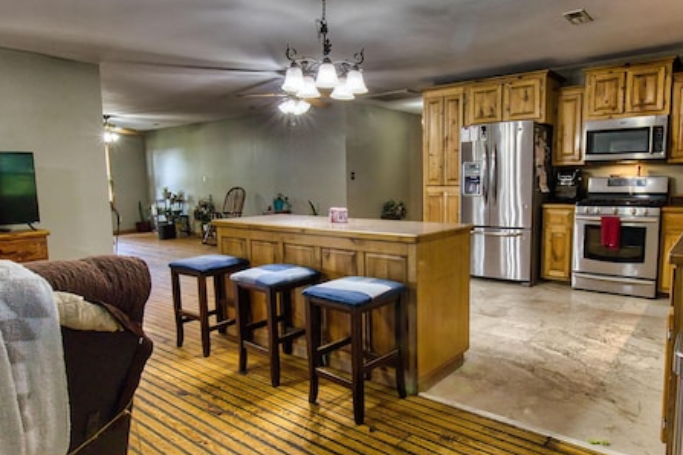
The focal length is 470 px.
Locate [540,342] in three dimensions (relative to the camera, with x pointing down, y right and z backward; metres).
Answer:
(0.85, 1.47, -3.38)

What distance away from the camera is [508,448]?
2.10m

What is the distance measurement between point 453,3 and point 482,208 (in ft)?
8.63

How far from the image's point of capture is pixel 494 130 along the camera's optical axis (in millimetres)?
5221

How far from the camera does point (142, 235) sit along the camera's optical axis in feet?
37.2

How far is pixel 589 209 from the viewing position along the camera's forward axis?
4.73m

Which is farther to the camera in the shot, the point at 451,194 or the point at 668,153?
the point at 451,194

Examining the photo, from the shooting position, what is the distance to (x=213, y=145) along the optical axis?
10.3 metres

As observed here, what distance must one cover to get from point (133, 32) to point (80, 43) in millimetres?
669

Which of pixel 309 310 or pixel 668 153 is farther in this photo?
pixel 668 153

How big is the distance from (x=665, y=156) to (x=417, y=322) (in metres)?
3.52

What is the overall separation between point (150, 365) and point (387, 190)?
596cm

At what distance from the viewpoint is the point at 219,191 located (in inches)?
406

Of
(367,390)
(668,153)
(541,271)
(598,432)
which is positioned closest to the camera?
(598,432)

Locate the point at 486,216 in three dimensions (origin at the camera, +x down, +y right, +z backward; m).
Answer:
(-0.13, 1.69, -5.35)

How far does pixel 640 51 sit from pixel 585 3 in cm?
174

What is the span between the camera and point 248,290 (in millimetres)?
3465

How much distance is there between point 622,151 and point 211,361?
172 inches

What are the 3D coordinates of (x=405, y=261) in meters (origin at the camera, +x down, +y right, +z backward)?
(0.19, 0.37, -2.63)

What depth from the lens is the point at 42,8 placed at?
355 cm

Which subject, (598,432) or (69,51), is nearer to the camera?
(598,432)

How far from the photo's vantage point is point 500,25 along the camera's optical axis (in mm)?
3744

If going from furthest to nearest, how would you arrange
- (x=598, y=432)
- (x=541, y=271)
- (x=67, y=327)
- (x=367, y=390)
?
(x=541, y=271) > (x=367, y=390) > (x=598, y=432) > (x=67, y=327)
